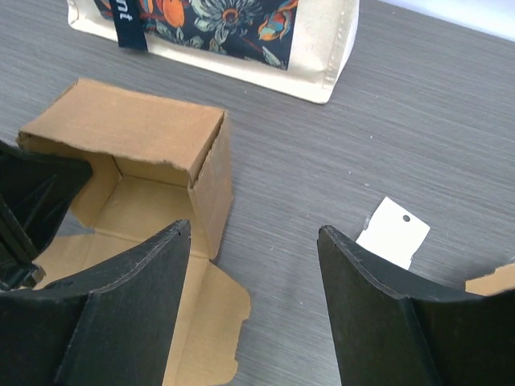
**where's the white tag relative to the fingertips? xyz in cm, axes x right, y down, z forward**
(13.3, 2.3, 15.0)

